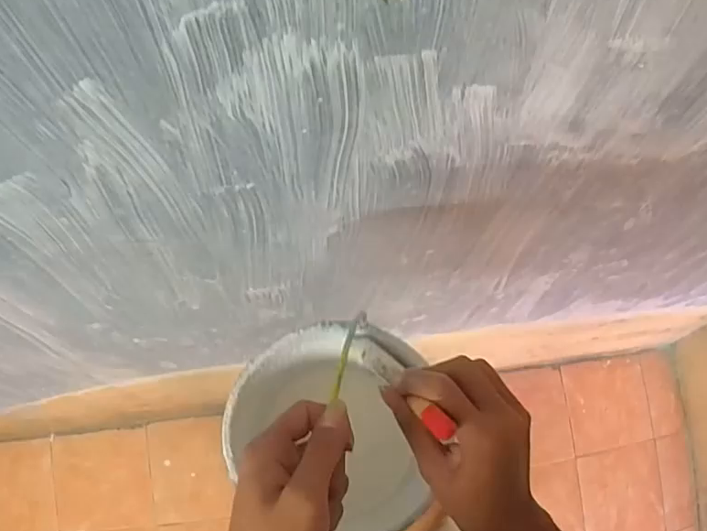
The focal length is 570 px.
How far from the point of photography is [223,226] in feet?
1.84

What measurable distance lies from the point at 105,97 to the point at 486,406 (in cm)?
31.7

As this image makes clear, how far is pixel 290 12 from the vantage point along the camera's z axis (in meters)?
0.32

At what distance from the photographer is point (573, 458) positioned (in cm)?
148.2

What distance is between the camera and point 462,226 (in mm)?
659

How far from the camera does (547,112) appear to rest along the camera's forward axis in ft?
1.52

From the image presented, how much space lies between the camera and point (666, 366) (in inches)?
63.68

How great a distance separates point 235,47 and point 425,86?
0.15 metres

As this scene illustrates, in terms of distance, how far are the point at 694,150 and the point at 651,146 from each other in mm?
64

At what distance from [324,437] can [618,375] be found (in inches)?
60.58

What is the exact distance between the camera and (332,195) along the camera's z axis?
54.3 cm

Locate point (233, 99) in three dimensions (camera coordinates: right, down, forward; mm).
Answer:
(-81, -121, 387)

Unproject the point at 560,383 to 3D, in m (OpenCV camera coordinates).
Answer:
(0.616, 0.314, 1.556)

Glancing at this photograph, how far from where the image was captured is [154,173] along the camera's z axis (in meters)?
0.45

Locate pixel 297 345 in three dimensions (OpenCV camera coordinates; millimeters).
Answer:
(-47, 66, 462)

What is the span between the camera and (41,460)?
1.34m
